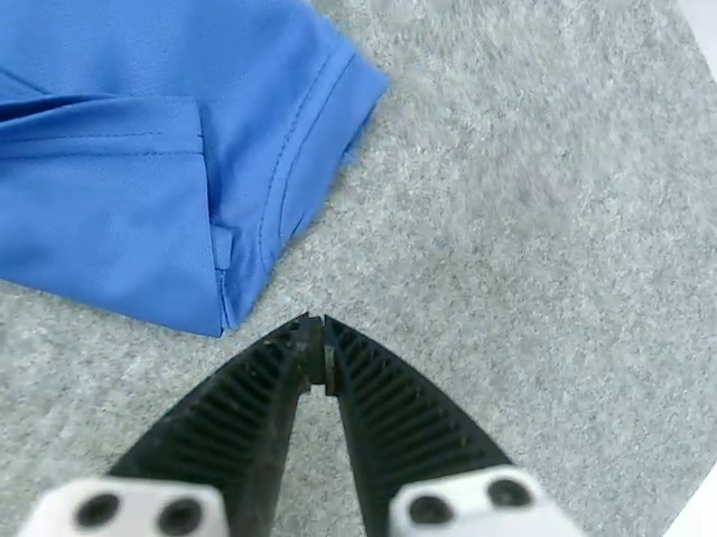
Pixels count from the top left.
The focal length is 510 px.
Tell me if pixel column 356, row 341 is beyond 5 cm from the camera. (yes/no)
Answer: Yes.
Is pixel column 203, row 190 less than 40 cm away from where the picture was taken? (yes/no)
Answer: Yes.
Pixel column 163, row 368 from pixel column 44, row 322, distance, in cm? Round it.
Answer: They're about 5 cm apart.
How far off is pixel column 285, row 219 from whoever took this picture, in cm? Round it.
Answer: 21 cm or so.
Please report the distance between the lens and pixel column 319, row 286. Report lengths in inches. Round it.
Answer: Roughly 9 in.
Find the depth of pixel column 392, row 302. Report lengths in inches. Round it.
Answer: The camera is 10 in from pixel column 392, row 302.
